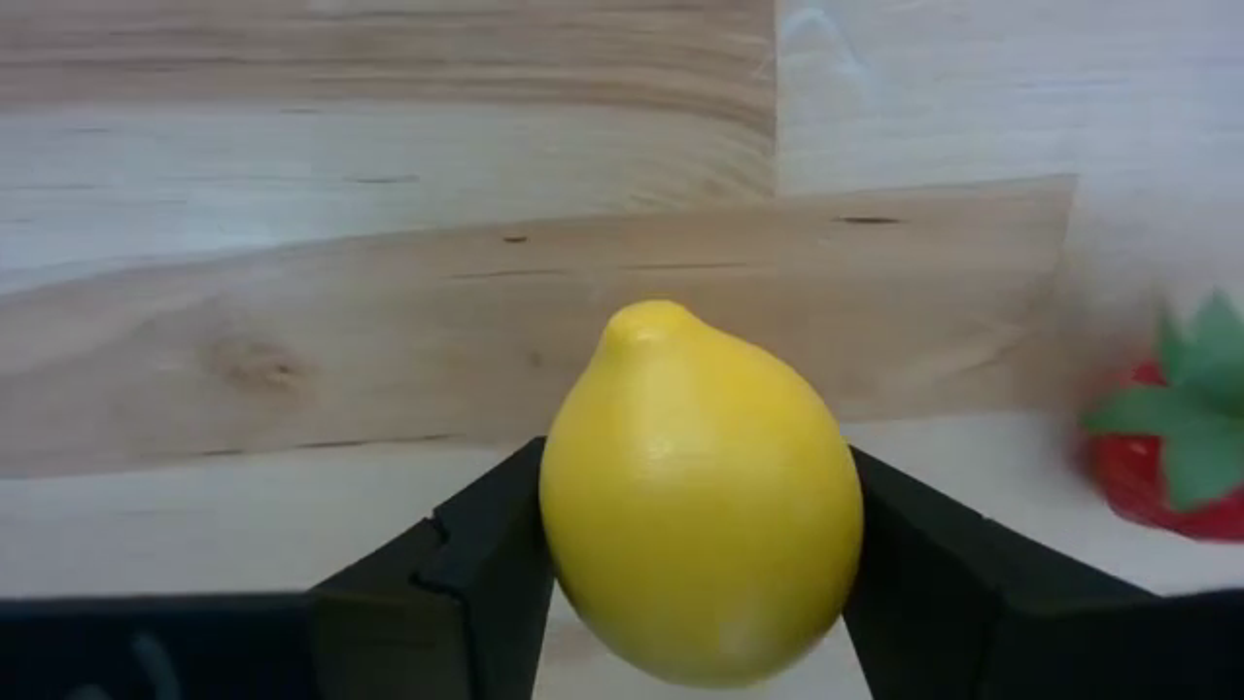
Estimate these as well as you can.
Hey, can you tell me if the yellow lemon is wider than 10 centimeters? no
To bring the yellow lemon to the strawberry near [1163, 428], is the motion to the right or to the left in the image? right
